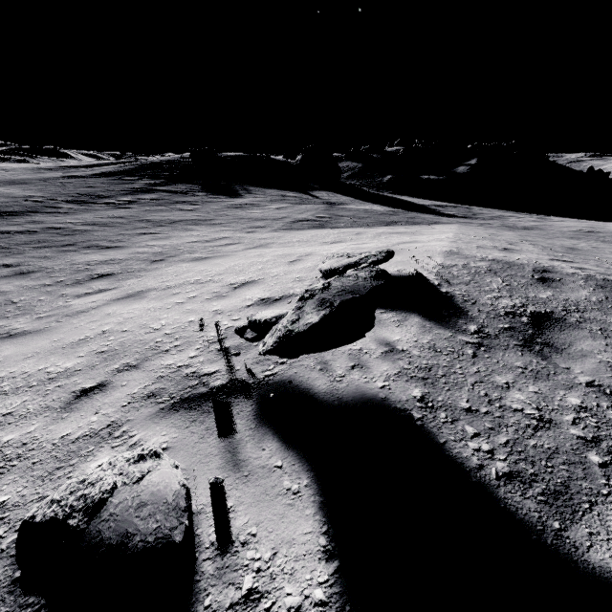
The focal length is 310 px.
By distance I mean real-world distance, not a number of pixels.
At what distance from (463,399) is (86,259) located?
9.69m

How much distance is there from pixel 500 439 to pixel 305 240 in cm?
786

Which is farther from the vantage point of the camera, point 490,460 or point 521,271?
point 521,271

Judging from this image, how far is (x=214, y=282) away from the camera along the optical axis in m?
5.64

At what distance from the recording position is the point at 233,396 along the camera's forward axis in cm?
262

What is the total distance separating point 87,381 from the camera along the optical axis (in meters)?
3.15

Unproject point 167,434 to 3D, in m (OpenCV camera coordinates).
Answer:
(-1.05, 0.98, 2.33)

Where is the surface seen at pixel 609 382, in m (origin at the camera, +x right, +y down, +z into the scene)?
(2.57, 0.65, 2.59)

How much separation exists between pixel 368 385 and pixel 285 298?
85.6 inches

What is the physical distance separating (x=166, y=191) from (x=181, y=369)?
19.8 m

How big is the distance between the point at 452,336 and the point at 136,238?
10984mm

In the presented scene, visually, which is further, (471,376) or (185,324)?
(185,324)

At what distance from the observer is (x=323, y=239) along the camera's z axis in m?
9.18

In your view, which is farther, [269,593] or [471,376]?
[471,376]

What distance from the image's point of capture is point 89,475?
1.96 m

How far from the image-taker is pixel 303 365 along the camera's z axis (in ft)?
9.46

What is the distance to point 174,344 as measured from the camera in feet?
11.8

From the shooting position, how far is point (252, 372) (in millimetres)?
2896

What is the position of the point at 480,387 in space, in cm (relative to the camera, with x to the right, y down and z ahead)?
(142, 67, 249)

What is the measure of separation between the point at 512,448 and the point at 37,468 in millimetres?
3308

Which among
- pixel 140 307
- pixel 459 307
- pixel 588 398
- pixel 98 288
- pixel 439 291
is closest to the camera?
pixel 588 398

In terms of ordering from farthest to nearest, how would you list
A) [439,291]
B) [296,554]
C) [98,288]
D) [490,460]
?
[98,288] → [439,291] → [490,460] → [296,554]

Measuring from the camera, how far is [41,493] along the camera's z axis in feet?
6.59
